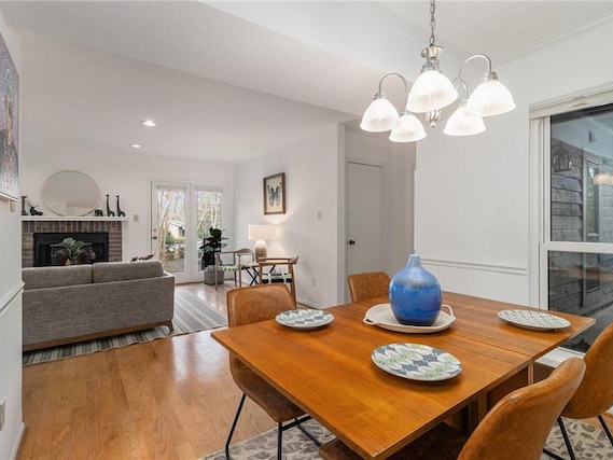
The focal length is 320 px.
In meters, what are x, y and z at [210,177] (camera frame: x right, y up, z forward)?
(-1.96, 1.08, 6.46)

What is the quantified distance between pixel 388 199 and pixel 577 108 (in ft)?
9.00

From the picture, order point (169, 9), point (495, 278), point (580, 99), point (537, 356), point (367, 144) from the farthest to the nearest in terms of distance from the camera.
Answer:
point (367, 144) > point (495, 278) > point (580, 99) > point (169, 9) > point (537, 356)

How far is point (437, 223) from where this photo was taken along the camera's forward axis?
9.63 feet

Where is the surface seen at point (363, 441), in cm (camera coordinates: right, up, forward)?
(12, -43, 65)

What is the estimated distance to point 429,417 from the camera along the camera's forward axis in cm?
73

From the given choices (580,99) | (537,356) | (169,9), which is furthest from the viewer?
(580,99)

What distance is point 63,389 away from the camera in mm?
2238

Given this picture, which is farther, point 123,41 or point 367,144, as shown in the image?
point 367,144

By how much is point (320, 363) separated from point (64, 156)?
233 inches

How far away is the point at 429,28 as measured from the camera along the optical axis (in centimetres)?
215

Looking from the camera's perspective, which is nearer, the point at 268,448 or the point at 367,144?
the point at 268,448

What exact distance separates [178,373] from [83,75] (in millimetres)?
2629

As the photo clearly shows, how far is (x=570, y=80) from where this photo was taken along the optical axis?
2164 millimetres

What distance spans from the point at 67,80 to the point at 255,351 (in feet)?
10.2

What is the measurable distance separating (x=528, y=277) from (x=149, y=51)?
2.92 m

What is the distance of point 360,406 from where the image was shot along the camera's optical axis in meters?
0.78

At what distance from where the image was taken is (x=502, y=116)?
249 cm

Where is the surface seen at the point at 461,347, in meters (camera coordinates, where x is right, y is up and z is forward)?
(0.56, -0.42, 1.15)

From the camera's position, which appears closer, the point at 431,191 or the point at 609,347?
the point at 609,347

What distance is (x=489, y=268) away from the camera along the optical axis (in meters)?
2.58

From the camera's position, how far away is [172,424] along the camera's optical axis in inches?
73.3

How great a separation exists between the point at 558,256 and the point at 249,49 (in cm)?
252
